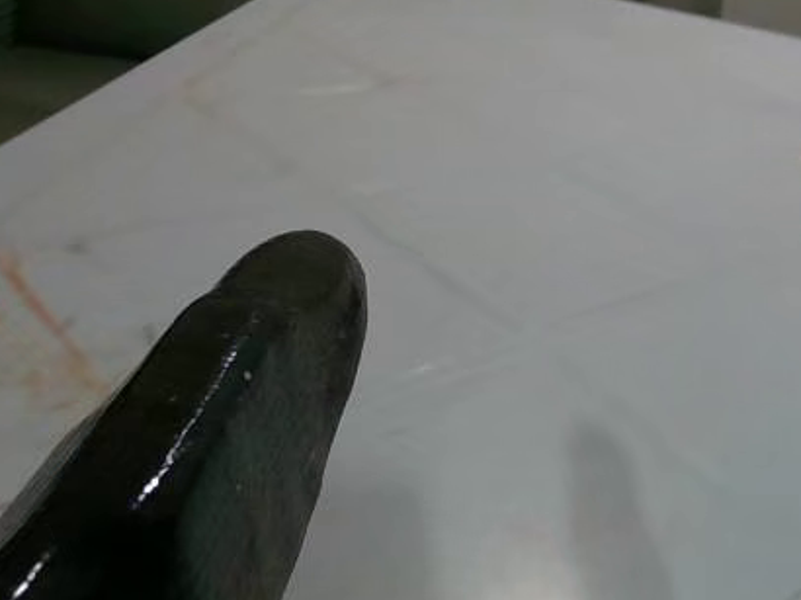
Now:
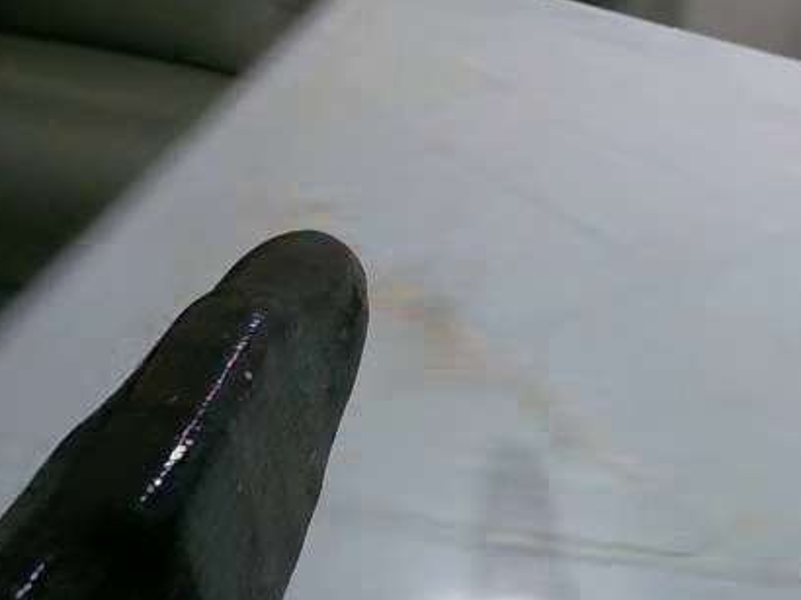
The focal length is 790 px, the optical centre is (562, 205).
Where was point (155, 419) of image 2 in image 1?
on the gripper
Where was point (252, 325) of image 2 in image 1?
on the gripper
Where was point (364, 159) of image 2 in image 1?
[146, 180]
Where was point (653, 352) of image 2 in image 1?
[385, 445]
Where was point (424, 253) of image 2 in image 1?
[134, 304]
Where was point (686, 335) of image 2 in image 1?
[456, 416]
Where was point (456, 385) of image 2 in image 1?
hidden
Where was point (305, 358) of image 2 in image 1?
on the gripper
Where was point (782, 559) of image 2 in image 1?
out of view
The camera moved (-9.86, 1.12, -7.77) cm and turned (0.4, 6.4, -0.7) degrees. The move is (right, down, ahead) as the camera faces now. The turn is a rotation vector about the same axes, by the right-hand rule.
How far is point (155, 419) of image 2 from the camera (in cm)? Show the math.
Match in image 1: it moves with the camera, so can't triangulate
Estimated depth ≈ 6.3 cm
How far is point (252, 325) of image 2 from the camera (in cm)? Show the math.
Match in image 1: it moves with the camera, so can't triangulate
Estimated depth ≈ 7.2 cm
